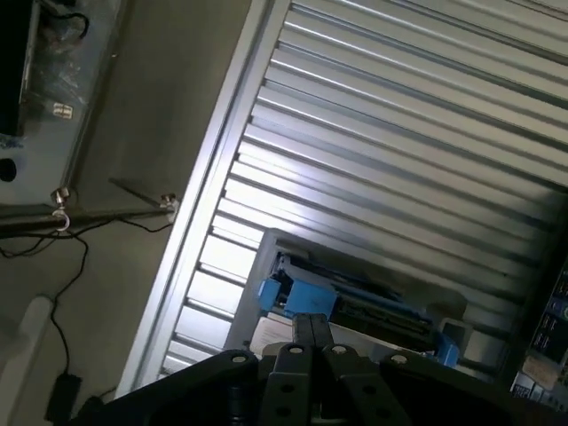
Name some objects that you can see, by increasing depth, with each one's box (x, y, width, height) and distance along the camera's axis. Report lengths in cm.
- blue and black device: [257, 254, 203, 113]; 19.7 cm
- black power adapter: [44, 373, 38, 51]; 121.7 cm

